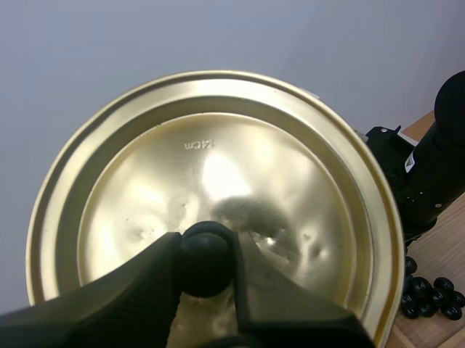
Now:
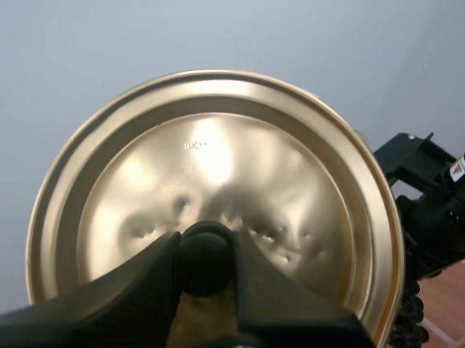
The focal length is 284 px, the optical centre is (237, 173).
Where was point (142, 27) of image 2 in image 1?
out of view
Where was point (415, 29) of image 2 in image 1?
out of view
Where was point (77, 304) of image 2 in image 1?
on the gripper
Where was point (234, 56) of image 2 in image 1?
out of view
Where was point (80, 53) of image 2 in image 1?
out of view
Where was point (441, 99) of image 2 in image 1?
out of view
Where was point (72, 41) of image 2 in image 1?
out of view
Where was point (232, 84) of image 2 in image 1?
moved
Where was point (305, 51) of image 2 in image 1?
out of view
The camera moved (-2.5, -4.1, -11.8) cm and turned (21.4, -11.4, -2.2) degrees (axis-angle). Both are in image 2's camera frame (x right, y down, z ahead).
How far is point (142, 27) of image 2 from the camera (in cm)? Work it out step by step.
In image 1: out of view, so can't triangulate
Estimated depth ~ 37.8 cm
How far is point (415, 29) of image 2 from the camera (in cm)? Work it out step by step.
In image 1: out of view, so can't triangulate
Estimated depth ~ 46.6 cm
